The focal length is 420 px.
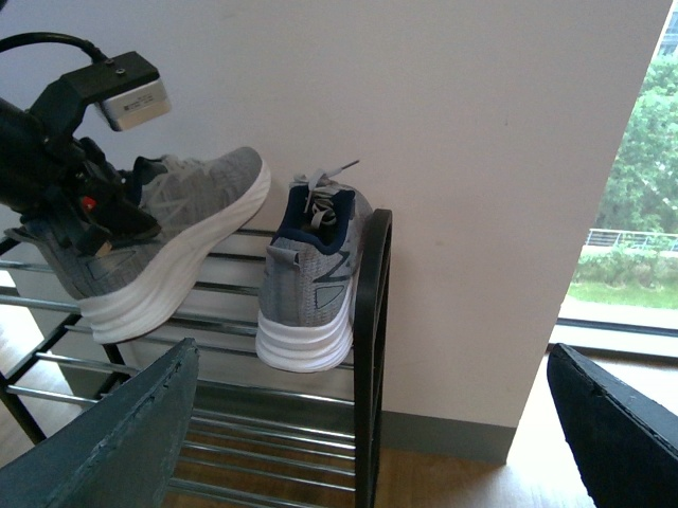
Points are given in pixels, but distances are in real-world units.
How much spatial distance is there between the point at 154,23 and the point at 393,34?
0.27m

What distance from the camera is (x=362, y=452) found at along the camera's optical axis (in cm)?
48.1

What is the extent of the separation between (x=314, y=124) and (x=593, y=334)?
1.00 m

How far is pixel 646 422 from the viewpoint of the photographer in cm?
7.2

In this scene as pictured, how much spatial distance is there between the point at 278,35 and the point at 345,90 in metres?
0.09

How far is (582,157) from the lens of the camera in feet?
1.57

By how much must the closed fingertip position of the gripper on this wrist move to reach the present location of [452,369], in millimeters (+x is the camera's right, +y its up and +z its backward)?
(179, -160, -593)

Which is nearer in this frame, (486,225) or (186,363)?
(186,363)

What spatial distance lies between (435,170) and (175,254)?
1.042ft

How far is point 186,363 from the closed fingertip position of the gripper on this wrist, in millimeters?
42

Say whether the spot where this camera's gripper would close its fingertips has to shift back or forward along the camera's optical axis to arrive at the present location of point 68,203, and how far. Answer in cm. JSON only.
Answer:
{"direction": "forward", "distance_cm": 18.3}

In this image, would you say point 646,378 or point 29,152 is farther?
point 646,378

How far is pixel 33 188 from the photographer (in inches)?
10.66

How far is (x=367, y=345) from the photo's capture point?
0.37 m

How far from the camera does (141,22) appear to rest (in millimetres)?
472

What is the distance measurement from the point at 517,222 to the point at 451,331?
0.662ft

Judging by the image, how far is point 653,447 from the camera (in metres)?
0.07

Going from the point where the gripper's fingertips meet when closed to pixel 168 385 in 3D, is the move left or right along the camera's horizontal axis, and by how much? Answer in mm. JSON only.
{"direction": "left", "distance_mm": 41}

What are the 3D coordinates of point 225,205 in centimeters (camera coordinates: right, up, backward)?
(-10.6, 5.0, -39.3)

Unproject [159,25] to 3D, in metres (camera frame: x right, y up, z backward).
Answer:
(-0.203, 0.263, -0.471)

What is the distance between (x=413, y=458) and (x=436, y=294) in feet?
1.37

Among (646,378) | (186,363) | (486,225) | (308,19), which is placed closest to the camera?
(186,363)

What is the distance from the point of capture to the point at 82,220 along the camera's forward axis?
0.29 m

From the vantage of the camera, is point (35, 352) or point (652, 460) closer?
point (652, 460)

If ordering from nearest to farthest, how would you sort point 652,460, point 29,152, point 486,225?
point 652,460 → point 29,152 → point 486,225

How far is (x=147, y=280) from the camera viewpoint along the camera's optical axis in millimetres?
344

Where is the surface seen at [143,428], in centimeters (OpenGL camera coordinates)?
(-3.5, -3.0, -7.5)
